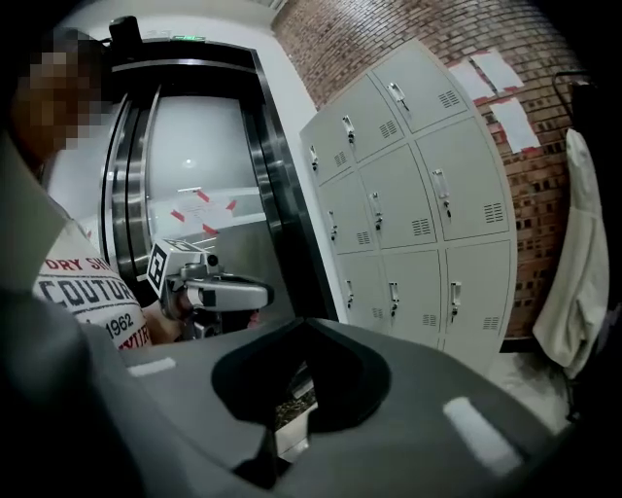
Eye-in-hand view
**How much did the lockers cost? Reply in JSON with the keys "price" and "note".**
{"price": null, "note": "The photo doesn't show what the lockers cost."}

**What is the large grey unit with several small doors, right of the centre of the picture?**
A set of lockers

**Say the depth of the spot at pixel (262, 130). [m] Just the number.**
0.903

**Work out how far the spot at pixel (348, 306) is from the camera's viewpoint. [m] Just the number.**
0.957

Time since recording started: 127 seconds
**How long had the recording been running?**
The recording had been running for 127 seconds.

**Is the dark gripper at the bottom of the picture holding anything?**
No, the gripper doesn't appear to be holding anything.

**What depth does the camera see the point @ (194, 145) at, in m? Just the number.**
0.713

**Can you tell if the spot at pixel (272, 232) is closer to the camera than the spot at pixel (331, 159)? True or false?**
false

